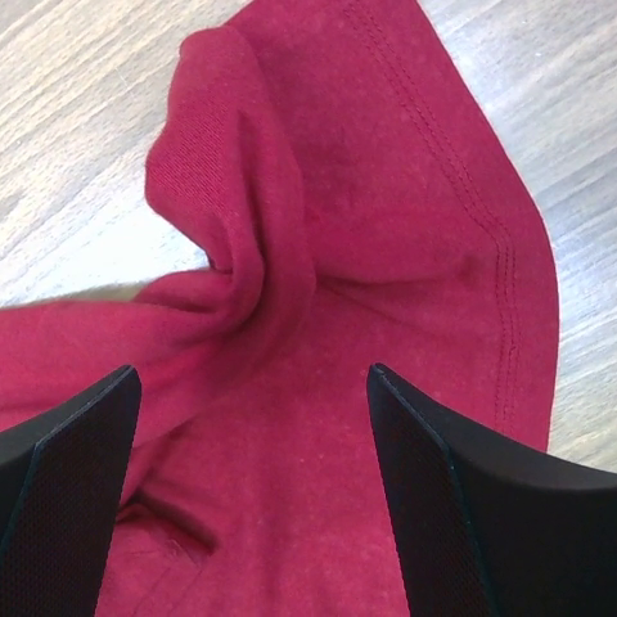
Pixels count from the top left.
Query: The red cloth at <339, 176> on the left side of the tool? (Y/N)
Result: N
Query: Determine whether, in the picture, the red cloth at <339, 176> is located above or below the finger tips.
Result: above
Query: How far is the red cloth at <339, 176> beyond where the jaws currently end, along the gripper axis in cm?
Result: 10.0
